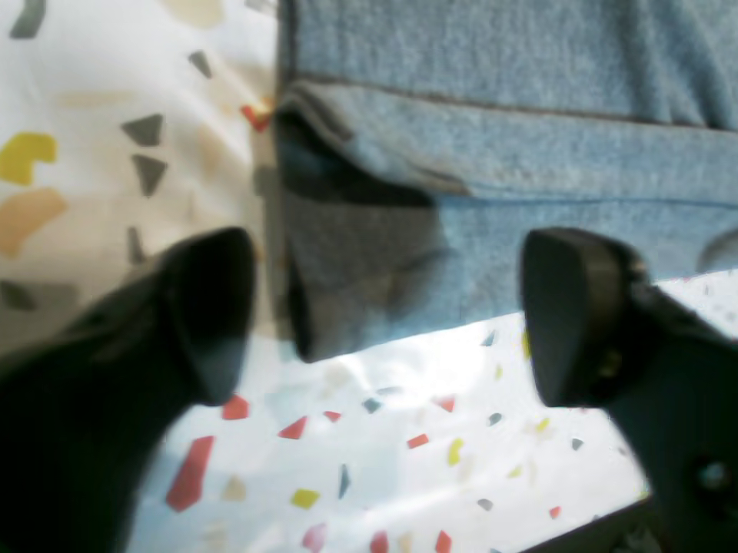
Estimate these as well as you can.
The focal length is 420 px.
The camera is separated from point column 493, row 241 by 14.3 cm.
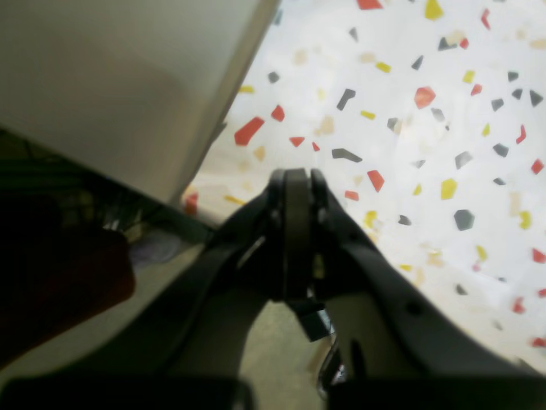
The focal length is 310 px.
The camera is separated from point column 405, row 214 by 19.7 cm.
